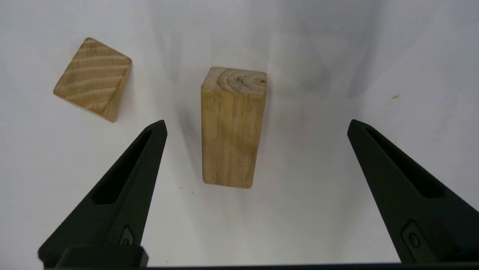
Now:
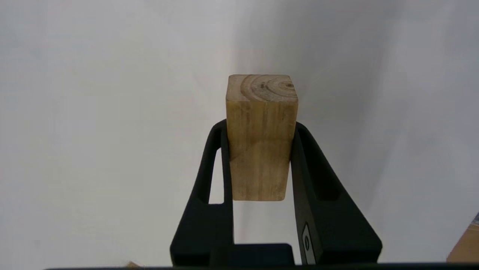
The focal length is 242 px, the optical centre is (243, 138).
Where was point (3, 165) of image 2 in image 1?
out of view
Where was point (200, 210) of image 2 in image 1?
on the gripper
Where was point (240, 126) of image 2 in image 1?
moved
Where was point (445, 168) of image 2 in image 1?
out of view
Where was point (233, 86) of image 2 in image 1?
moved
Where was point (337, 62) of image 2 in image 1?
out of view
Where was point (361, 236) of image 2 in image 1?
on the gripper
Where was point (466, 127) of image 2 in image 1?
out of view
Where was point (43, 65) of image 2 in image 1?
out of view
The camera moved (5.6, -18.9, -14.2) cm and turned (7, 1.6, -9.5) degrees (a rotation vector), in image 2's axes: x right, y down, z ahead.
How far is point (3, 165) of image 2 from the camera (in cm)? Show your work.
Same point in image 1: out of view, so can't triangulate
Depth by eye ~ 22.7 cm
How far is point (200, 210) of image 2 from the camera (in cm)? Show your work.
Same point in image 1: it moves with the camera, so can't triangulate
Depth by eye ~ 7.5 cm
